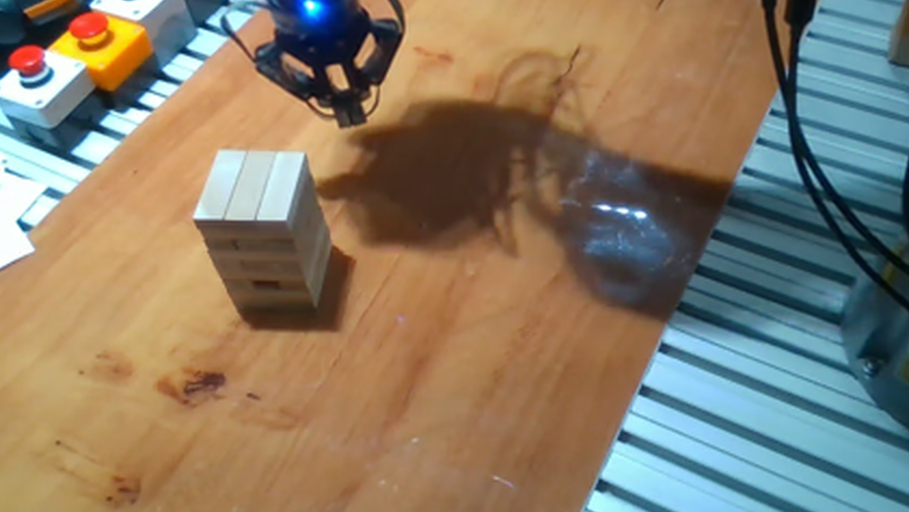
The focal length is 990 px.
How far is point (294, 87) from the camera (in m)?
0.898
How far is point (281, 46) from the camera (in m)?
0.867
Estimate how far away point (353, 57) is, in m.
0.890
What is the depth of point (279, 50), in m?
0.872
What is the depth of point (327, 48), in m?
0.877
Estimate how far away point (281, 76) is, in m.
0.887
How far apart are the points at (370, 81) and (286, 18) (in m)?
0.111
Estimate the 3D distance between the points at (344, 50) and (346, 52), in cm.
0.3
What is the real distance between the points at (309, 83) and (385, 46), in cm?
8.4
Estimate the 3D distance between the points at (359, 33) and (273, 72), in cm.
8.5
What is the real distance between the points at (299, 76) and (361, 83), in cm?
5.8
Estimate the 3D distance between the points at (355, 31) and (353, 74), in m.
0.044
